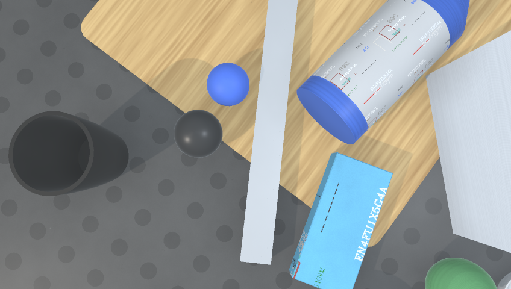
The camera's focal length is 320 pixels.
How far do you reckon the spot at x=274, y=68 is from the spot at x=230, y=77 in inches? ~1.8 inches.
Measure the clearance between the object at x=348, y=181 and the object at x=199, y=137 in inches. ~3.9 inches.
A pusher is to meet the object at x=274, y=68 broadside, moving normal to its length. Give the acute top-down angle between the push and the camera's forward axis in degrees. ~84 deg.
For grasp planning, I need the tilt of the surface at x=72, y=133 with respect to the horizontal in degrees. ~84 deg.
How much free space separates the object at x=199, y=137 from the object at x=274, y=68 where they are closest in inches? ~1.1 inches.
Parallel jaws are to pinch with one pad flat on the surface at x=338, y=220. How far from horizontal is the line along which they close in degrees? ~90 deg.
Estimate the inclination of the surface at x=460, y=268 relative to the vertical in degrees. ~27 deg.
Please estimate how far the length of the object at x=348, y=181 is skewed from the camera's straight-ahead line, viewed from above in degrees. ~21 deg.
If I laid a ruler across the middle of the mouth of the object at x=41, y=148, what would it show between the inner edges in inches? ~2.2 inches.
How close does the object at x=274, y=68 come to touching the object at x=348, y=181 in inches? ~0.8 inches.
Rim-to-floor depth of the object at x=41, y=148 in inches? ~3.0 inches.
